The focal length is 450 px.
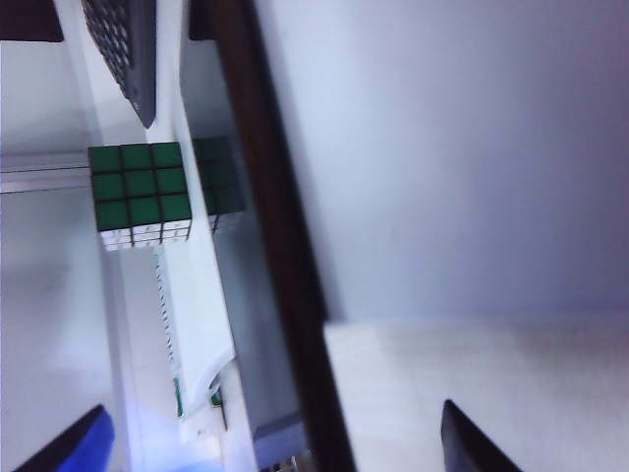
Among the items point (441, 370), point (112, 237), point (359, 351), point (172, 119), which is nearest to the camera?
point (441, 370)

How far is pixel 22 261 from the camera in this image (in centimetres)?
81.6

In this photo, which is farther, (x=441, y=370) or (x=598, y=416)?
(x=441, y=370)

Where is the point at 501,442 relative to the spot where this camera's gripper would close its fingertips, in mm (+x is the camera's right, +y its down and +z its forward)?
(65, 27, 43)

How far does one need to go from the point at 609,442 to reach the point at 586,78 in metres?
0.098

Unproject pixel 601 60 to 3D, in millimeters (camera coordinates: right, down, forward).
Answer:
(26, -16, 42)

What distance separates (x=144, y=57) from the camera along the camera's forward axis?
0.376 meters

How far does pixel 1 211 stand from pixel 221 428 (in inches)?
22.65

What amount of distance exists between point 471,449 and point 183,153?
27.0 cm

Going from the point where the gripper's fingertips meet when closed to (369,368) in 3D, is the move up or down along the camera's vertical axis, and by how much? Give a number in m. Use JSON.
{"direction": "down", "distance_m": 0.027}

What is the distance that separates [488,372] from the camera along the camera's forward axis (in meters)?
0.140

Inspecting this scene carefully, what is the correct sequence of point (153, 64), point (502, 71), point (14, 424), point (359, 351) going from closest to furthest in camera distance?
point (502, 71) → point (359, 351) → point (153, 64) → point (14, 424)

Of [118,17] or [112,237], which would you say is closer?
[112,237]

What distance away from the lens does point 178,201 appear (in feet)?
0.991

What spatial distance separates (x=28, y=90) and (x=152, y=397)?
533 mm

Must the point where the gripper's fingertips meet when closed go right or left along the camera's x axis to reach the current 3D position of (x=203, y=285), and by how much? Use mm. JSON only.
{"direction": "left", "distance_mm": 75}

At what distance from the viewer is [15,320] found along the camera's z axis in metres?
0.781

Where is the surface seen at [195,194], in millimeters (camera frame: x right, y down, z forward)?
(-81, -26, 289)

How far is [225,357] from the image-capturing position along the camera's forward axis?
286 millimetres

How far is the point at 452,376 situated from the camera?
0.514 ft

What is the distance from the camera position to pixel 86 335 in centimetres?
80.6

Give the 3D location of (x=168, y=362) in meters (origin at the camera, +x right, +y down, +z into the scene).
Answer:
(-0.275, 0.232, 0.815)

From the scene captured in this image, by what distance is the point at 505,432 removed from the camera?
0.136 meters

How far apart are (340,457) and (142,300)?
0.825m

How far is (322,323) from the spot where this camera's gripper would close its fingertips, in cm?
2.0

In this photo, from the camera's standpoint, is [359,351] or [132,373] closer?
[359,351]

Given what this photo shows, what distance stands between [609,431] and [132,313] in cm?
83.6
